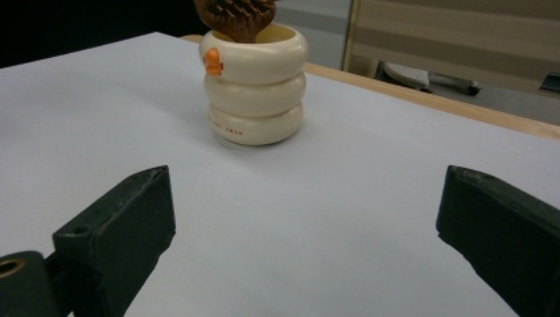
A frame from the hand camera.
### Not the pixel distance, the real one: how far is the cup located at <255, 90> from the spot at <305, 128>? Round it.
My estimate is 9 cm.

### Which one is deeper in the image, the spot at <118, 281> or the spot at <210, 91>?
That would be the spot at <210, 91>.

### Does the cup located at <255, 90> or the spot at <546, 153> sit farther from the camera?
The spot at <546, 153>.

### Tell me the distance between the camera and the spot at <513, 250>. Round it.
7 cm or so.

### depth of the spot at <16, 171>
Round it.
Roughly 25 cm from the viewpoint.

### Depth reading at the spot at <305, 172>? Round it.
I'd say 26 cm.

